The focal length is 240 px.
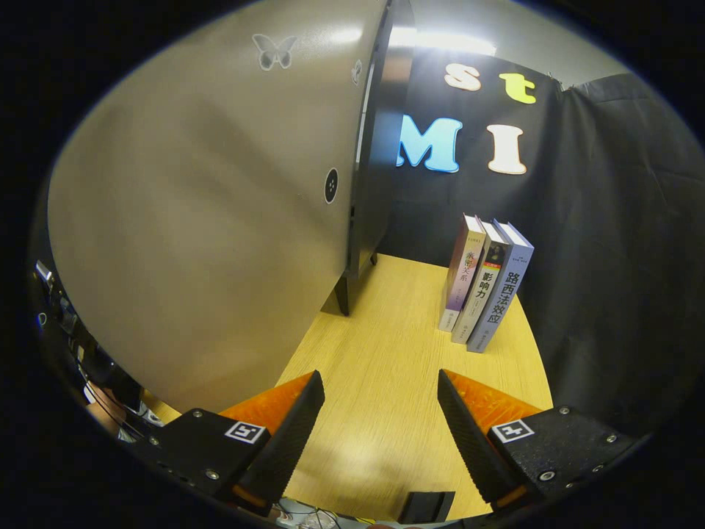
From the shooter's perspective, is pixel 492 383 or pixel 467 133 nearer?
pixel 492 383

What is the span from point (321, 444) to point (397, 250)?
772 mm

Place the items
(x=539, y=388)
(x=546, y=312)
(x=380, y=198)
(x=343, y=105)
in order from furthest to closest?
(x=546, y=312), (x=380, y=198), (x=539, y=388), (x=343, y=105)

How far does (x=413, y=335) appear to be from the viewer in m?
0.440

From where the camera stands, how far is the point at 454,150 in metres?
0.749

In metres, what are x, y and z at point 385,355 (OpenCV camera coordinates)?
(0.057, 0.187, 0.394)

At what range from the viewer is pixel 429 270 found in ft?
2.207

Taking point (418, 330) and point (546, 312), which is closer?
point (418, 330)

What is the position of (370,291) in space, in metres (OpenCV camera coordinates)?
(0.044, 0.075, 0.576)

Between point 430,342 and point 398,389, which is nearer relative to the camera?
point 398,389

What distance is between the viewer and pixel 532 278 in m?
0.705

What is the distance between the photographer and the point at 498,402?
0.079m

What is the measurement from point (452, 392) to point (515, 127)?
3.713ft

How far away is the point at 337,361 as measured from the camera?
1.249ft

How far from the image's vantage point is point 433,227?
830 mm

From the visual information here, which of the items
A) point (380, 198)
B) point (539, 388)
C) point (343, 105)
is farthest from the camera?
point (380, 198)

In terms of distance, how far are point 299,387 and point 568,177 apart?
3.401 ft

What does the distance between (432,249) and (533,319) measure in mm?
520

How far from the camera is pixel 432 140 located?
760mm

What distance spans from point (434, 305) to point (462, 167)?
0.627 meters

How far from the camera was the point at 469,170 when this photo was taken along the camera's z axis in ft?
2.464

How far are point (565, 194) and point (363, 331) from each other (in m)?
0.883

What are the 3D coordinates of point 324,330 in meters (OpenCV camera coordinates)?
(-0.059, 0.150, 0.452)
